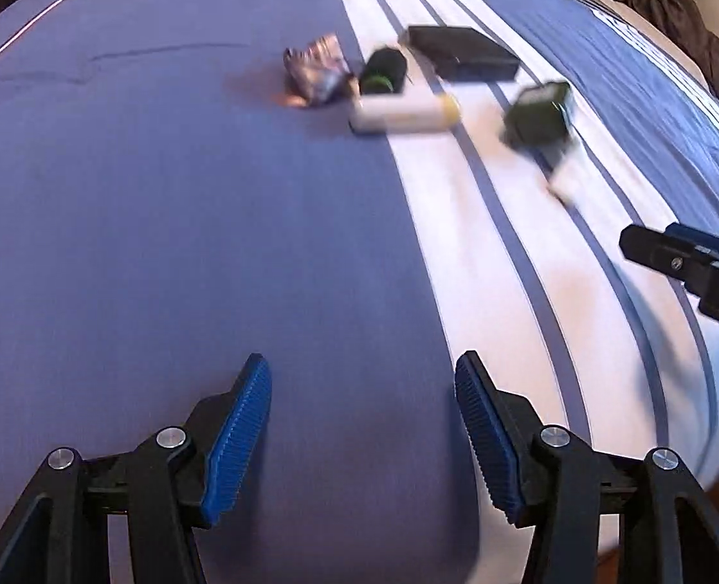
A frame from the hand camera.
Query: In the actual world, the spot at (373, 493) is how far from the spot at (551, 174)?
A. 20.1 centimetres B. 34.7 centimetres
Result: A
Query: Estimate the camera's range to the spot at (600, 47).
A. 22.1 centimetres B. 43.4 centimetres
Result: B
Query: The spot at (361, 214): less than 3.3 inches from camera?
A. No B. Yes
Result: A
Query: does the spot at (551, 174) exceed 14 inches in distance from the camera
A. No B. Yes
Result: A
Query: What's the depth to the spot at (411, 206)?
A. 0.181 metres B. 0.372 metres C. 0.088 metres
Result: A
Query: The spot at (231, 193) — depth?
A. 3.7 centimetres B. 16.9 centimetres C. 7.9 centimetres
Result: B
